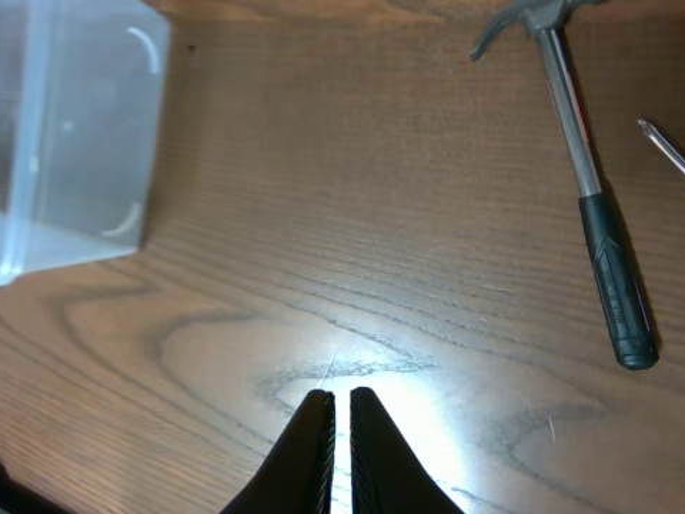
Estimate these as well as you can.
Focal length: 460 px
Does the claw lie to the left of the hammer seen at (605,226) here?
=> Yep
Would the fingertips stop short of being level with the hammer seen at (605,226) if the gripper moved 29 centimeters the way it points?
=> Nope
